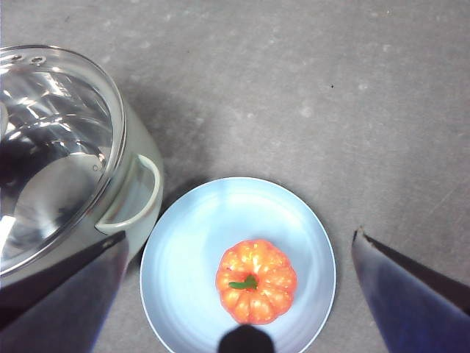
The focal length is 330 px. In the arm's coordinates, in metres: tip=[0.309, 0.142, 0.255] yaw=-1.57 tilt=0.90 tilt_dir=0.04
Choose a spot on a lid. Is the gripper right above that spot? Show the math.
Lid: pixel (62, 126)
Where the gripper would land: (247, 309)
Offset right in the picture ≈ -0.212 m
Offset up in the picture ≈ 0.193 m
Picture right, in the arm's axes = (cos(yaw), sin(yaw)) = (cos(-1.57), sin(-1.57)) = (0.001, -1.000)
Picture up, in the arm's axes = (-sin(yaw), cos(yaw)) = (1.000, 0.001)
Move = offset right × picture right + offset up × picture up = -0.212 × (0.001, -1.000) + 0.193 × (1.000, 0.001) = (0.193, 0.212) m
Goal = tip + move = (0.309, 0.142) + (0.193, 0.212) = (0.502, 0.354) m
Distance to move = √(0.193² + 0.212²) = 0.287 m
Lined up (within 0.02 m)? 0.287 ≥ 0.02, so no
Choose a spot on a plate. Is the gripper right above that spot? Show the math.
Plate: pixel (224, 212)
Where the gripper would land: (247, 309)
Offset right in the picture ≈ -0.027 m
Offset up in the picture ≈ 0.111 m
Picture right, in the arm's axes = (cos(yaw), sin(yaw)) = (cos(-1.57), sin(-1.57)) = (0.001, -1.000)
Picture up, in the arm's axes = (-sin(yaw), cos(yaw)) = (1.000, 0.001)
Move = offset right × picture right + offset up × picture up = -0.027 × (0.001, -1.000) + 0.111 × (1.000, 0.001) = (0.111, 0.027) m
Goal = tip + move = (0.309, 0.142) + (0.111, 0.027) = (0.420, 0.169) m
Distance to move = √(0.111² + 0.027²) = 0.114 m
Lined up (within 0.02 m)? 0.114 ≥ 0.02, so no
